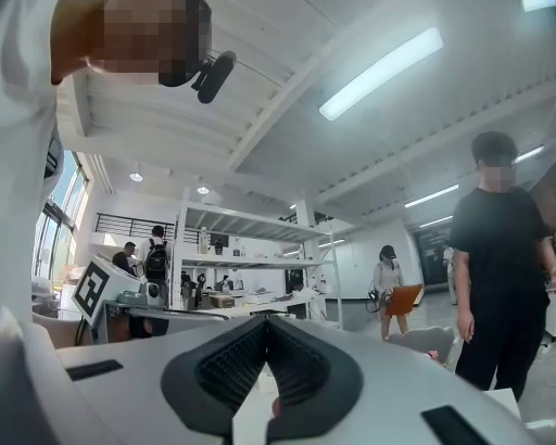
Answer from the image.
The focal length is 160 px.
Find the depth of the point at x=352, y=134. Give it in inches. 80.6 inches
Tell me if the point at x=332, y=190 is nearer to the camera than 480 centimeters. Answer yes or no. yes
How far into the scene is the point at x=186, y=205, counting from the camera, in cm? 126.8 centimeters
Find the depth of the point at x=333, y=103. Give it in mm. 1254 millimeters
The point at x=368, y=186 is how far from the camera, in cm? 333.0 centimeters
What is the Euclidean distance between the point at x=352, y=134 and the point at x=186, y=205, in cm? 224.2 centimeters
